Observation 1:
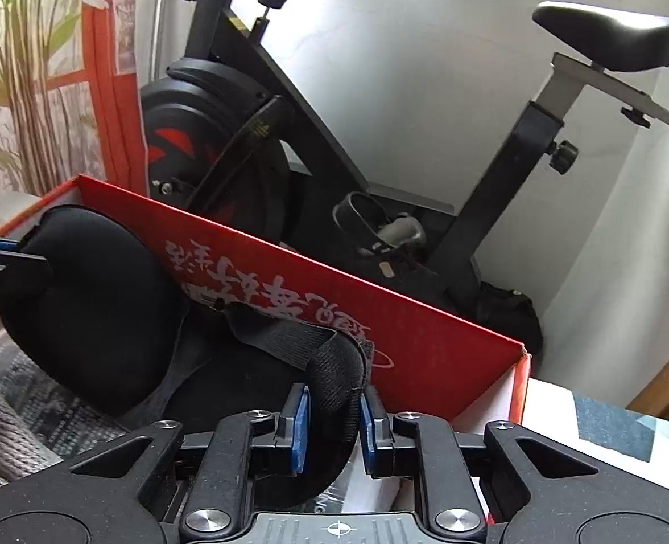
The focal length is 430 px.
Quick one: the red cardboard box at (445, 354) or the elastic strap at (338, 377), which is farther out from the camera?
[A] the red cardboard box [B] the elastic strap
[A] the red cardboard box
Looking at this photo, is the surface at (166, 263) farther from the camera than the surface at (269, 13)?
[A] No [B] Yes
[A] No
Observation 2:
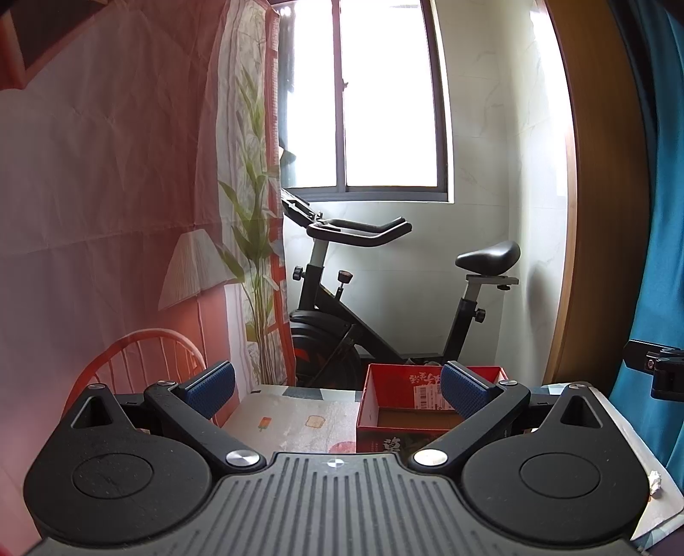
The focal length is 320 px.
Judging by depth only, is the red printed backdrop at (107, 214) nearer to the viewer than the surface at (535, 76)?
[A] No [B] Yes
[B] Yes
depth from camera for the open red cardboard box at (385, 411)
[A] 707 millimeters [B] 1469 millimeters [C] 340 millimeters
[A] 707 millimeters
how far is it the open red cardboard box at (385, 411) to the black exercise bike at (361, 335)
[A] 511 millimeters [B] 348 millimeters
[A] 511 millimeters
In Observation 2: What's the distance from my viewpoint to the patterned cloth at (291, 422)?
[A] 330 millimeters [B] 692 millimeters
[B] 692 millimeters
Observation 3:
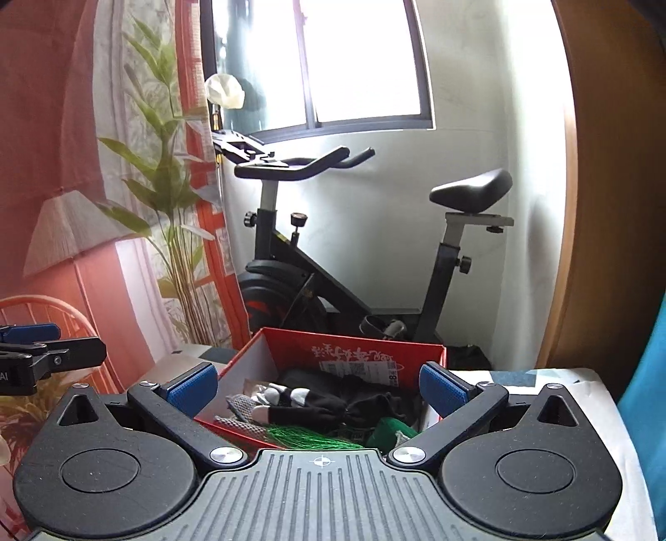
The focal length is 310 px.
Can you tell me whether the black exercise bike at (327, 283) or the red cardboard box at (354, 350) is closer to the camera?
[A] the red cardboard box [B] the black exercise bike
[A] the red cardboard box
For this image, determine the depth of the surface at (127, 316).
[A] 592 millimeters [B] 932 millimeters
[A] 592 millimeters
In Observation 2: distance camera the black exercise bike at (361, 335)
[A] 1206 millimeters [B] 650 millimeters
[A] 1206 millimeters
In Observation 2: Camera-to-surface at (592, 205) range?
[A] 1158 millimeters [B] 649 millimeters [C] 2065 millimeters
[B] 649 millimeters
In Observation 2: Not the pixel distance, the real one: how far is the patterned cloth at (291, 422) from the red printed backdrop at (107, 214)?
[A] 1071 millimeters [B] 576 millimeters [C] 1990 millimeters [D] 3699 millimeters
[B] 576 millimeters
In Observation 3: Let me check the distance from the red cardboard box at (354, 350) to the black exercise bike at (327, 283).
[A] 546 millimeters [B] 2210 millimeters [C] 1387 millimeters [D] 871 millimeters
[A] 546 millimeters
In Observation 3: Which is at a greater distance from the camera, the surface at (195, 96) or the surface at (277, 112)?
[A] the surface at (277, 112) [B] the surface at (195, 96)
[A] the surface at (277, 112)
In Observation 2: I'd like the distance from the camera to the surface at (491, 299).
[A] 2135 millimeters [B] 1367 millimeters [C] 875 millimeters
[B] 1367 millimeters
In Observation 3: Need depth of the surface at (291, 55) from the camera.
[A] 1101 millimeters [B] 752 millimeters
[A] 1101 millimeters
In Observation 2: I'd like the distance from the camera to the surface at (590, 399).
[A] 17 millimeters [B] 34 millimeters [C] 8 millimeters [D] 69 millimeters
[D] 69 millimeters
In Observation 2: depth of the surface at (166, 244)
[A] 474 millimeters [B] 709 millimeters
[A] 474 millimeters
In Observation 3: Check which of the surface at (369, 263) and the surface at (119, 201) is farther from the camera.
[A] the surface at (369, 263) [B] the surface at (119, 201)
[A] the surface at (369, 263)
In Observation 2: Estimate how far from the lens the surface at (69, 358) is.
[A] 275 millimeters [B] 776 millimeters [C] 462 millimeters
[A] 275 millimeters
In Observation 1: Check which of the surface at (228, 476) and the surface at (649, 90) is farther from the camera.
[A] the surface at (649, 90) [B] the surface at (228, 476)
[A] the surface at (649, 90)
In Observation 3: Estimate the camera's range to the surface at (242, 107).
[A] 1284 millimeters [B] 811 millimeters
[A] 1284 millimeters
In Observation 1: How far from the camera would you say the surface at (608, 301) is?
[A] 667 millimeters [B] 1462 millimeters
[A] 667 millimeters
